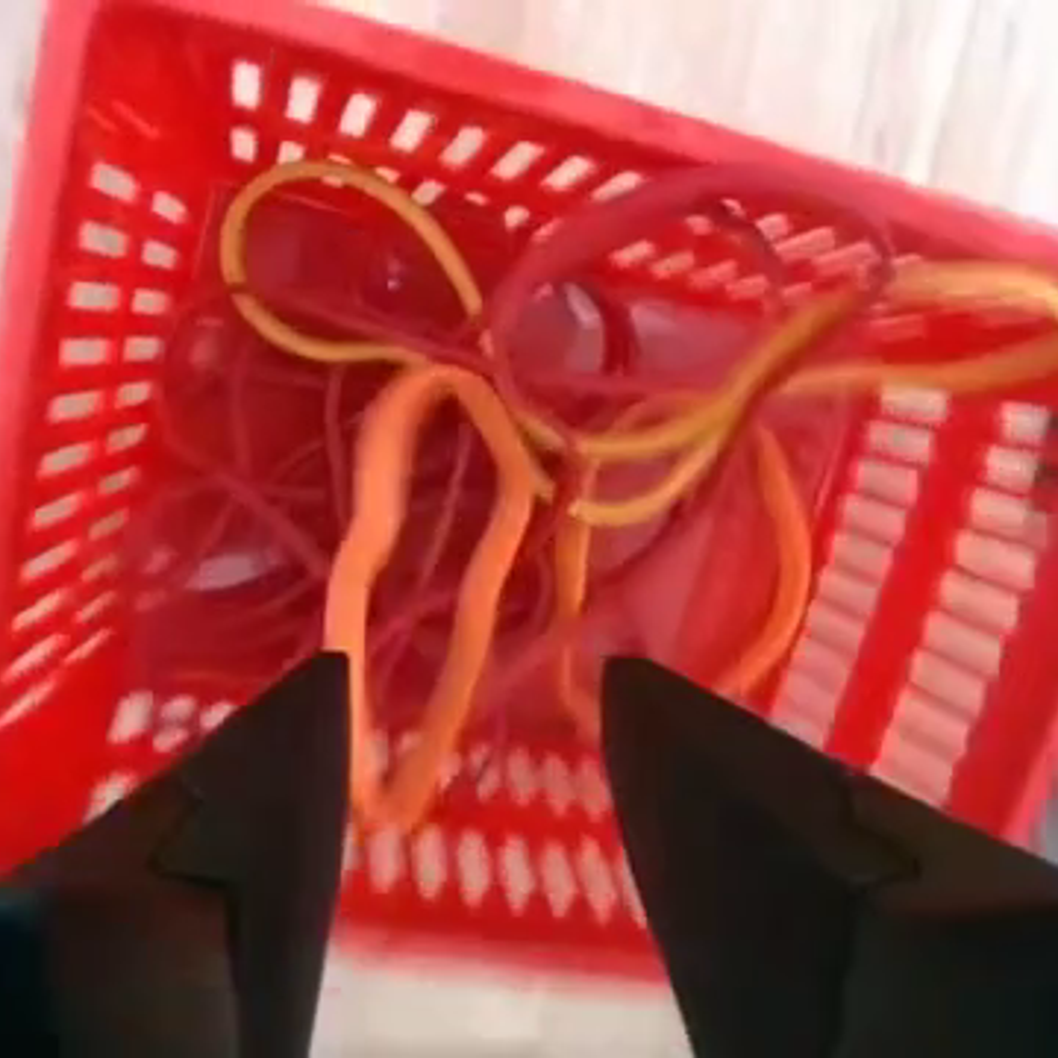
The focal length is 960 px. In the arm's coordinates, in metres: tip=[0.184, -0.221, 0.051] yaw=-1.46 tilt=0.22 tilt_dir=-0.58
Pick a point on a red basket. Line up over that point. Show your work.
Red basket: pixel (991, 504)
Spot straight below the gripper: (407, 588)
Error right in the image ≈ 0.089 m
Error up in the image ≈ 0.016 m
Image right, in the arm's axes = (cos(yaw), sin(yaw)) = (cos(-1.46), sin(-1.46)) = (0.111, -0.994)
Image up, in the arm's axes = (-sin(yaw), cos(yaw)) = (0.994, 0.111)
Move = error right × image right + error up × image up = 0.089 × (0.111, -0.994) + 0.016 × (0.994, 0.111) = (0.026, -0.087) m
Goal = tip + move = (0.184, -0.221) + (0.026, -0.087) = (0.210, -0.308) m
Length of the move = √(0.026² + (-0.087)²) = 0.091 m
Lined up before moving (within 0.02 m)? 0.091 ≥ 0.02, so no
